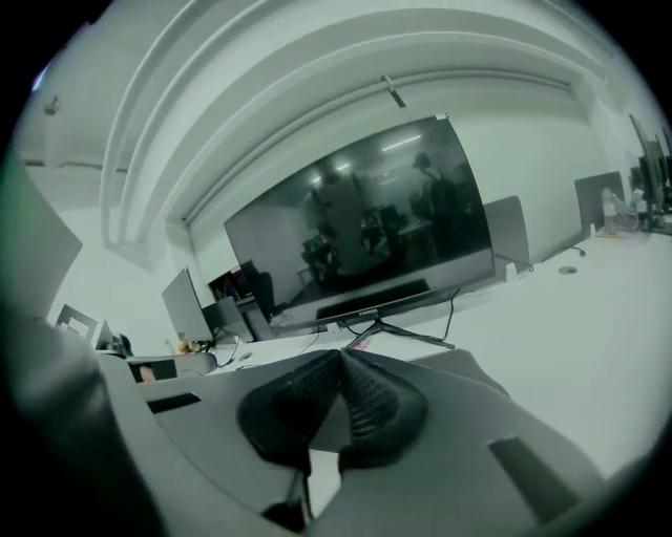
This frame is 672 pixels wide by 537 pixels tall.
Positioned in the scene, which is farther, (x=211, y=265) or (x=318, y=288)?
(x=211, y=265)

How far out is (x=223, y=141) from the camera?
0.608m

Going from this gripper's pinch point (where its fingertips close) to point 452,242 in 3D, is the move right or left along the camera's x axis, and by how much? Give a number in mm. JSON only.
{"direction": "right", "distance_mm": 238}

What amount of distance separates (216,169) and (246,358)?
3.677 feet

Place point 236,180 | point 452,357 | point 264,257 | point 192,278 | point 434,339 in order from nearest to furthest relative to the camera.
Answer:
point 452,357
point 434,339
point 264,257
point 236,180
point 192,278

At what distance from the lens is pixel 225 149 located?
671 millimetres

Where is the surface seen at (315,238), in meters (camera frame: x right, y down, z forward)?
(-0.052, -0.072, 0.350)

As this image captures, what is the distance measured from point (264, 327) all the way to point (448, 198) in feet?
4.507

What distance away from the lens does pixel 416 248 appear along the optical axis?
1.001 ft

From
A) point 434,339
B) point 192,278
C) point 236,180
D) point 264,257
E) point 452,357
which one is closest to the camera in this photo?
point 452,357

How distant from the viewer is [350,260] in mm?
344

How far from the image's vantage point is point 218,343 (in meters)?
0.792

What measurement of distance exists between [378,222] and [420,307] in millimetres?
319

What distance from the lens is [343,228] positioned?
33.0 centimetres

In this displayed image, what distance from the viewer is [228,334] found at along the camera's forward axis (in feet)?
2.410

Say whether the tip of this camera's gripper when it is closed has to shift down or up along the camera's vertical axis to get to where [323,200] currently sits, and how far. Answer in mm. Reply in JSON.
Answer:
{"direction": "up", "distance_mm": 203}

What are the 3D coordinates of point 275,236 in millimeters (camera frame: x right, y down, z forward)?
(-155, -85, 373)

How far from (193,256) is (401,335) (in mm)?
1621

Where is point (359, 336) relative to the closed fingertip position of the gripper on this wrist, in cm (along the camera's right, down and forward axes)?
(6.5, 12.9, 31.8)

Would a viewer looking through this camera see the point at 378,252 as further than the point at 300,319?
No

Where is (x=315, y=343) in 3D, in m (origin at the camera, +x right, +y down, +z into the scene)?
(-0.080, 0.250, 0.520)

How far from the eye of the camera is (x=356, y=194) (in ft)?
1.008

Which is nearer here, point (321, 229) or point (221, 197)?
point (321, 229)

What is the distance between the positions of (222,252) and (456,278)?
4.329ft

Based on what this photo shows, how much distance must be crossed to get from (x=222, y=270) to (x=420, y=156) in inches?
51.89

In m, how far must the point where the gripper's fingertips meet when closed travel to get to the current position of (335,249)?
0.259

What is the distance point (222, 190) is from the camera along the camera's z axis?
0.915 m
